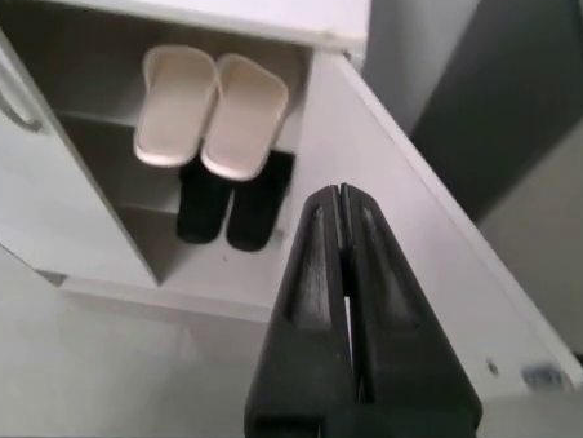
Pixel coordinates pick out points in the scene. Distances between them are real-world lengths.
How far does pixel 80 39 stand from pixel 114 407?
0.766m

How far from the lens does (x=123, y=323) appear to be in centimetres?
101.0

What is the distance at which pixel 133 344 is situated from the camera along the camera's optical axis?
3.283 ft

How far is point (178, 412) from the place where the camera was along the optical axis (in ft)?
3.159

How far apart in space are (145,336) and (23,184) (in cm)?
51.1

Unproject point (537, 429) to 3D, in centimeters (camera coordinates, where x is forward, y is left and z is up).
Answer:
(103.6, -62.4, -53.6)

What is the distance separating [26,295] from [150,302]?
0.296 metres

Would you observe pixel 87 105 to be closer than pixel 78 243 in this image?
Yes

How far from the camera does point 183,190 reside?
0.754 metres

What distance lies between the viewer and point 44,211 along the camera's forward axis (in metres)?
0.686

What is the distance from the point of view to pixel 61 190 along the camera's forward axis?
0.616m

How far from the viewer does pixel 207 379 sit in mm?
976

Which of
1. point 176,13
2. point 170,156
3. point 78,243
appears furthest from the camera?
point 78,243

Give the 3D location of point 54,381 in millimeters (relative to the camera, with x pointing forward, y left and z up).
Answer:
(968, 535, -368)

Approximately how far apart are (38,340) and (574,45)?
1.137m

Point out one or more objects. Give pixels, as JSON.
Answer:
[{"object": "white slippers", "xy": [209, 106]}, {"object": "open door", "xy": [428, 237]}]

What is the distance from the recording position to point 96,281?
1.038 m

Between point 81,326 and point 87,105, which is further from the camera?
point 81,326
